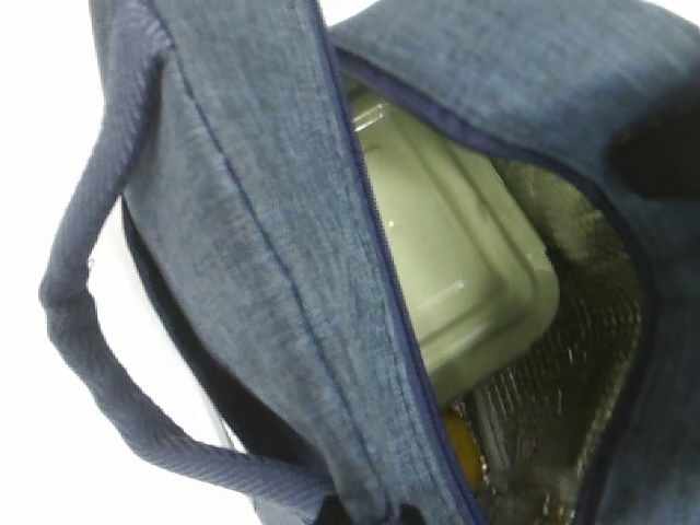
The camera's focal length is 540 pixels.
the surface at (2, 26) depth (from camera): 0.241 meters
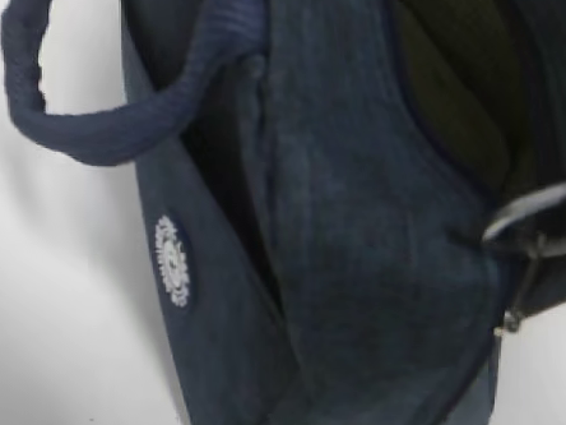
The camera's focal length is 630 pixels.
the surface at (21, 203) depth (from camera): 0.183 meters
